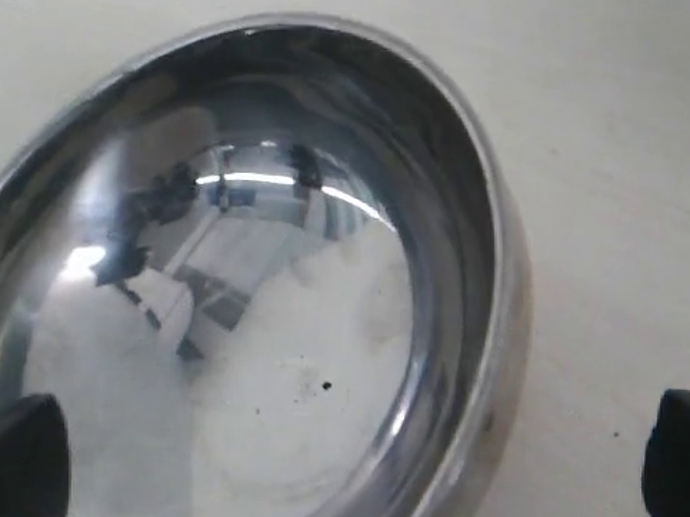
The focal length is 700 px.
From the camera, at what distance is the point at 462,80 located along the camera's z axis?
0.688 ft

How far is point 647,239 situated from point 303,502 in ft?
0.33

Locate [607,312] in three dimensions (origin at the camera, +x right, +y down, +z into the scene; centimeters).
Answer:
(6.0, 1.2, 15.9)

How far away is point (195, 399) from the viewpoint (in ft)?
0.65

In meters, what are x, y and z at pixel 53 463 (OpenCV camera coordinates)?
(-0.047, 0.033, 0.115)

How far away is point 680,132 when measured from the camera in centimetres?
17.1

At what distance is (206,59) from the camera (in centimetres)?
18.2

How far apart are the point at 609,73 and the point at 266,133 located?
9.4cm

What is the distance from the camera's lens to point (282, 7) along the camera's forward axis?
0.27 metres

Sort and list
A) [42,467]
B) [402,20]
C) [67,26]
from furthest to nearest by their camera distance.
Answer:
1. [67,26]
2. [402,20]
3. [42,467]

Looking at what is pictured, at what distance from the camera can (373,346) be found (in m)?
0.18

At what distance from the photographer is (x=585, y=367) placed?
0.15m

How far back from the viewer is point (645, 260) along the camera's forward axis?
16.0cm

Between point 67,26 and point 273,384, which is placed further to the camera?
point 67,26

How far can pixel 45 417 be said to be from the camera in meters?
0.11

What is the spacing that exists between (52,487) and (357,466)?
2.88 inches

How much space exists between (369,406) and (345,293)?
33 mm

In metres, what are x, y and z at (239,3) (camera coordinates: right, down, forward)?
(-0.041, -0.100, 0.278)

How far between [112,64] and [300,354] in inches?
6.86

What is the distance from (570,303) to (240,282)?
0.304ft

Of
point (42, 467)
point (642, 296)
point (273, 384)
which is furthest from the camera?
point (273, 384)

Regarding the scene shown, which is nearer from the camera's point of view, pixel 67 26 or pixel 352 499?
pixel 352 499
